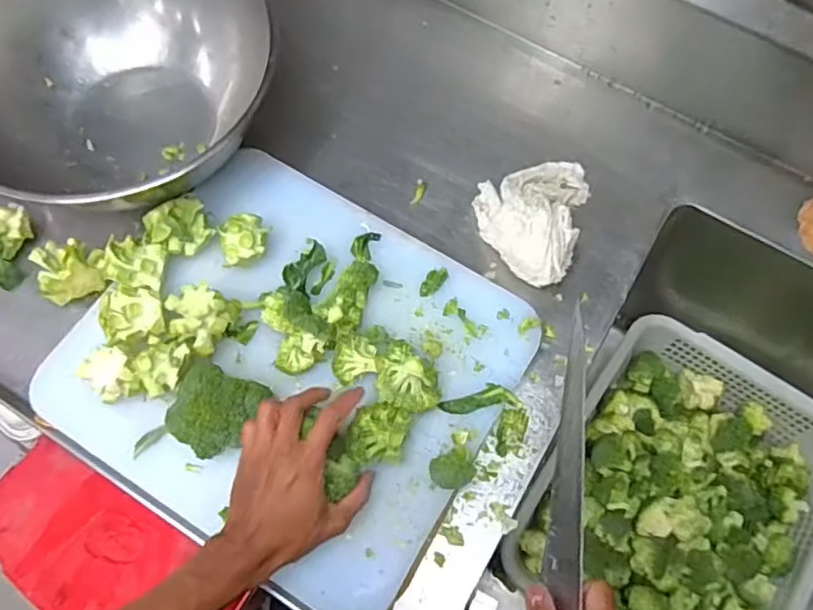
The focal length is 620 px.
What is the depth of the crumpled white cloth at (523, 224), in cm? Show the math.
Endpoints: (539, 164), (538, 287)
Physical size ≈ 13.2 cm
Size in the image = √((539 - 538)² + (287 - 164)²) = 123 px
Distance from the camera = focal length · physical size / size in the image = 620 · 13.2 / 123 = 66.5 cm
